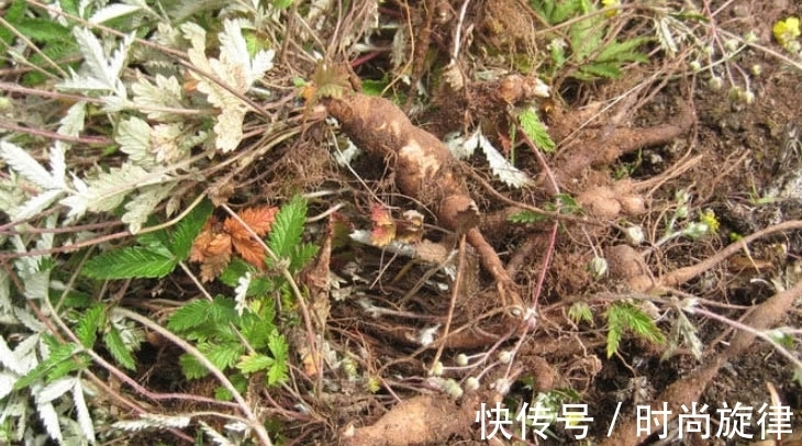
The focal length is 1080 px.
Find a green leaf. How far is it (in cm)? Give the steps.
Position in the image: (129, 264)
Edge pixels: (84, 267), (176, 261)
Size in pixels = √((176 - 84)² + (267 - 261)²) = 92 px
Actual size ≈ 2.9 cm
Depth = focal length × actual size / size in pixels = 1080 × 2.9 / 92 = 34.0 cm
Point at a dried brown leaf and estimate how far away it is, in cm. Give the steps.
Position in the image: (252, 221)
Edge pixels: (223, 230), (277, 211)
Size in pixels = √((277 - 223)² + (230 - 211)²) = 57 px
Actual size ≈ 1.8 cm
Depth = focal length × actual size / size in pixels = 1080 × 1.8 / 57 = 34.1 cm
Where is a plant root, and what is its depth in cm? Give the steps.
Position in the image: (420, 170)
Edge pixels: (349, 93), (521, 304)
Size in pixels = √((521 - 349)² + (304 - 93)²) = 272 px
Actual size ≈ 8.9 cm
Depth = focal length × actual size / size in pixels = 1080 × 8.9 / 272 = 35.3 cm
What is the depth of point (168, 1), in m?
0.348
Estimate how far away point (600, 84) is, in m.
0.398
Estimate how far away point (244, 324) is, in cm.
34.5
